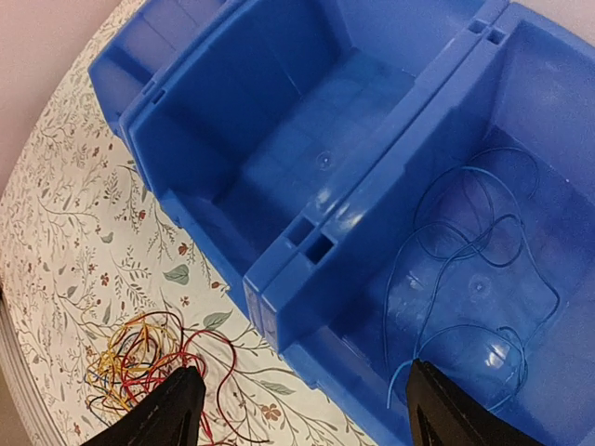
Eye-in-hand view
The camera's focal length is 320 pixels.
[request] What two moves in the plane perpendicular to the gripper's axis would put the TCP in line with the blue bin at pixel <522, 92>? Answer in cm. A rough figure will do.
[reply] 14 cm to the right, 9 cm up.
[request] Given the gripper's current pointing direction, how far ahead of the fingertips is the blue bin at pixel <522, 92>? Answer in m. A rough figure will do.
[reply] 0.11 m.
